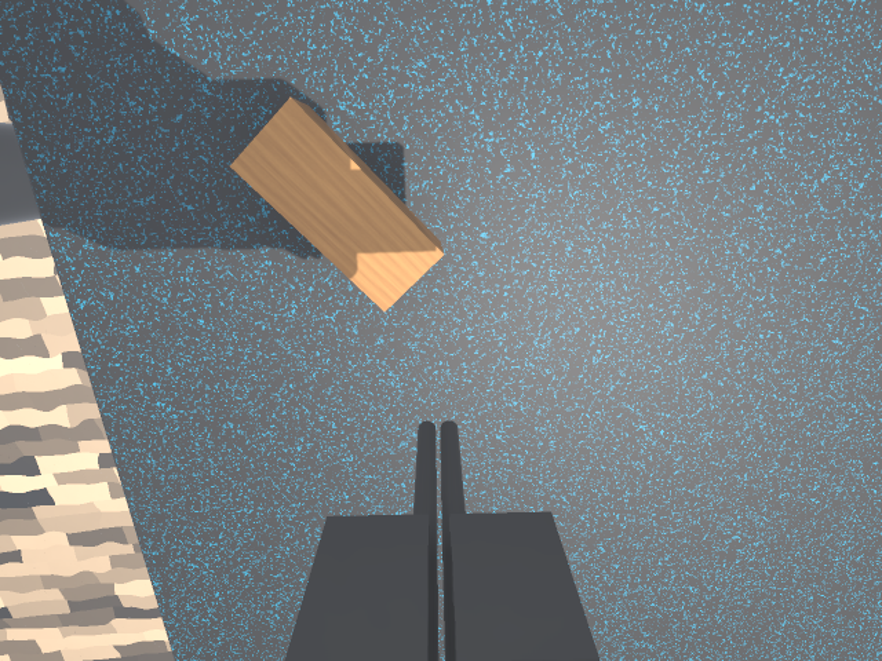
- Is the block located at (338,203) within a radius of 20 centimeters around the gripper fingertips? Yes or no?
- Yes.
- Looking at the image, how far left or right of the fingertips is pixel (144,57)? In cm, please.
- Around 10.2 centimeters left.
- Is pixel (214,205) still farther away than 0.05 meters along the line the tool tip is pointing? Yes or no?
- Yes.
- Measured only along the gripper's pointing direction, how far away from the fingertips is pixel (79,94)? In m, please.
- 0.111 meters.
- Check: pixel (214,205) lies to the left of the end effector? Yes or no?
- Yes.
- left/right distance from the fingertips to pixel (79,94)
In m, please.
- Should be 0.127 meters left.
